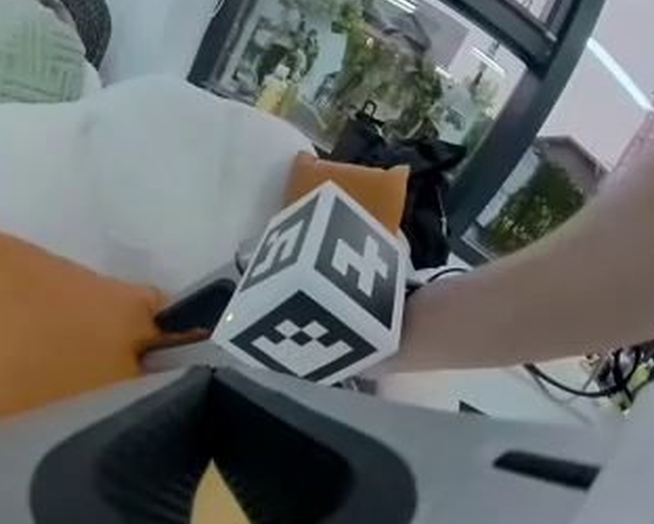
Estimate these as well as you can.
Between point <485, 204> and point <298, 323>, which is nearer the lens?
point <298, 323>

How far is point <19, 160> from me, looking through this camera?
206 millimetres

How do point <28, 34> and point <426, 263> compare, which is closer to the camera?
point <28, 34>

